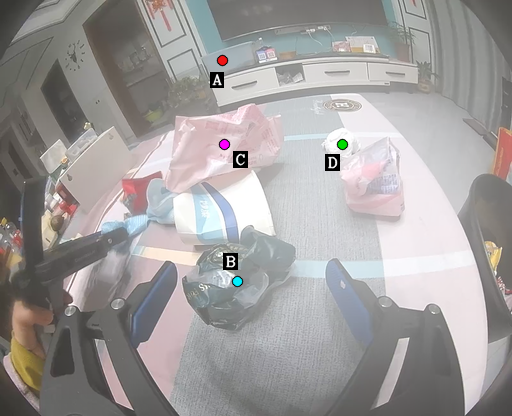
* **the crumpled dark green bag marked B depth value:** 0.114 m.
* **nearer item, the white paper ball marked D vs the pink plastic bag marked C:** The pink plastic bag.
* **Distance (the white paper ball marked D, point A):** 1.747 m.
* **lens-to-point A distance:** 1.379 m.
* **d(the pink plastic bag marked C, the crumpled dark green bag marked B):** 0.118 m.
